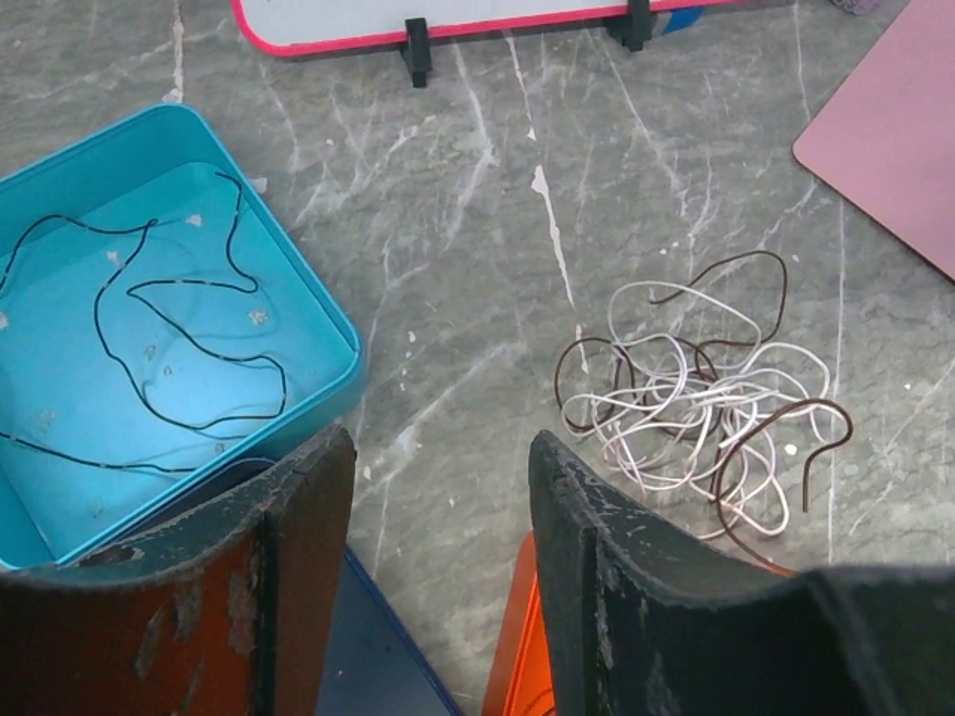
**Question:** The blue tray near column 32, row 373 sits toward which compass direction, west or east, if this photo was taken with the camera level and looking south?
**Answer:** east

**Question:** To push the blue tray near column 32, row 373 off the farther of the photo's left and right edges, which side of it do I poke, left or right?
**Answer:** left

